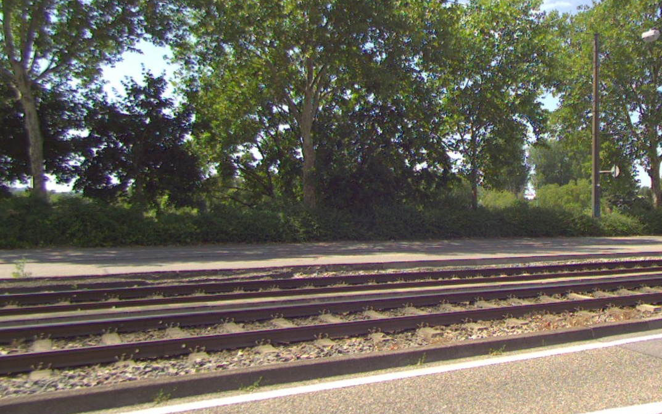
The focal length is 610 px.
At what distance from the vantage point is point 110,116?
2356 cm

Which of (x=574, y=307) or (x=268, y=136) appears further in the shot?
(x=268, y=136)

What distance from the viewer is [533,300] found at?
8164mm

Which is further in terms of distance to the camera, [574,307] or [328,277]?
[328,277]

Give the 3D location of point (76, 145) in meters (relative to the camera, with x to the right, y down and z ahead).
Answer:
(-9.35, -2.22, 24.11)

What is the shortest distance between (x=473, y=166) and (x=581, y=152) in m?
13.2

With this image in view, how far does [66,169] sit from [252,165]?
14.0 meters

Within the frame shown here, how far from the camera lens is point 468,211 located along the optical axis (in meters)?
29.1

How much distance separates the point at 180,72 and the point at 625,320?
76.7 ft

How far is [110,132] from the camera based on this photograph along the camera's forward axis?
973 inches

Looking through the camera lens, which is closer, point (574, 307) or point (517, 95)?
point (574, 307)

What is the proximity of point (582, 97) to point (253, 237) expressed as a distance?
24545 millimetres

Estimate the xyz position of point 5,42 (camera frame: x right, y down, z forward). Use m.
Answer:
(-11.13, -5.49, 22.72)

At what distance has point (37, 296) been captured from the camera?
998 cm

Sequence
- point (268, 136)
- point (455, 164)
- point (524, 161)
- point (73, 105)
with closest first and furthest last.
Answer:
point (73, 105) → point (524, 161) → point (455, 164) → point (268, 136)

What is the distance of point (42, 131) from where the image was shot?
81.3 ft

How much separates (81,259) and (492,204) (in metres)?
20.9

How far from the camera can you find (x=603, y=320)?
6.87m

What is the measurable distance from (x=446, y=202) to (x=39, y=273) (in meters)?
21.2

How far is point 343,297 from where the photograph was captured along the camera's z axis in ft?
30.4

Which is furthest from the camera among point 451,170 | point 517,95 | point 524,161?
point 451,170

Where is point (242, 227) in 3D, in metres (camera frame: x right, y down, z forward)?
(-3.35, 0.76, 24.30)

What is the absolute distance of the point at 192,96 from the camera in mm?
27195
